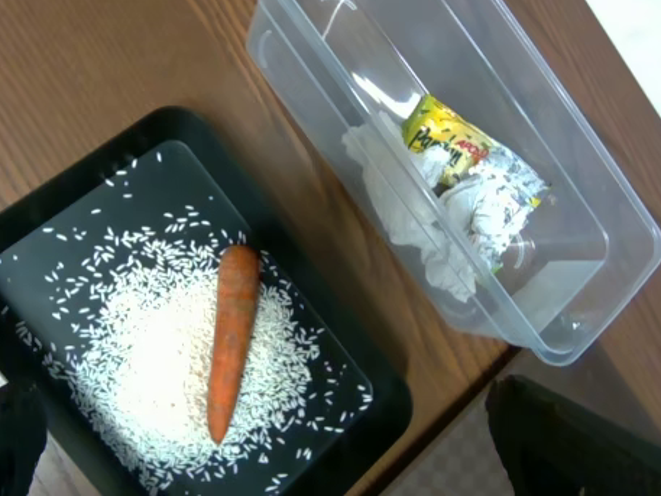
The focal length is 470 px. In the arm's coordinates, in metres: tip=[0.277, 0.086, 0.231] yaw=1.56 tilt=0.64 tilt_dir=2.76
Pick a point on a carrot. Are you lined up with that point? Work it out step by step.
Carrot: pixel (239, 266)
Spot straight below the gripper: (169, 328)
Error right in the image ≈ 0.042 m
Error up in the image ≈ 0.042 m
Image right, in the arm's axes = (cos(yaw), sin(yaw)) = (cos(1.56), sin(1.56)) = (0.011, 1.000)
Image up, in the arm's axes = (-sin(yaw), cos(yaw)) = (-1.000, 0.011)
Move = error right × image right + error up × image up = 0.042 × (0.011, 1.000) + 0.042 × (-1.000, 0.011) = (-0.042, 0.042) m
Goal = tip + move = (0.277, 0.086) + (-0.042, 0.042) = (0.235, 0.128) m
Length of the move = √((-0.042)² + 0.042²) = 0.059 m
Lined up (within 0.02 m)? 0.059 ≥ 0.02, so no
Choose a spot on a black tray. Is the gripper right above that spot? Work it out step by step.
Black tray: pixel (204, 177)
Spot straight below the gripper: (169, 328)
Error right in the image ≈ 0.020 m
Error up in the image ≈ 0.108 m
Image right, in the arm's axes = (cos(yaw), sin(yaw)) = (cos(1.56), sin(1.56)) = (0.011, 1.000)
Image up, in the arm's axes = (-sin(yaw), cos(yaw)) = (-1.000, 0.011)
Move = error right × image right + error up × image up = 0.020 × (0.011, 1.000) + 0.108 × (-1.000, 0.011) = (-0.108, 0.021) m
Goal = tip + move = (0.277, 0.086) + (-0.108, 0.021) = (0.169, 0.107) m
Length of the move = √((-0.108)² + 0.021²) = 0.110 m
Lined up (within 0.02 m)? 0.110 ≥ 0.02, so no
